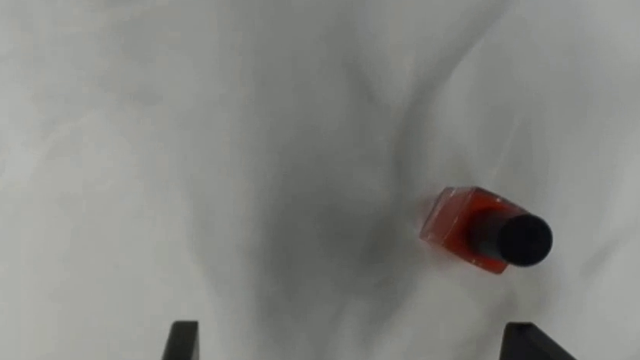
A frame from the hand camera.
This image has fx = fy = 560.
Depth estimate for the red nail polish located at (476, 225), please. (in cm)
20.9
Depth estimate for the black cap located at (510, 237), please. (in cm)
18.2
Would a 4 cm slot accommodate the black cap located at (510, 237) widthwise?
yep
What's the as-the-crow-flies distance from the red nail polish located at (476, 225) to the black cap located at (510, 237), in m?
0.027
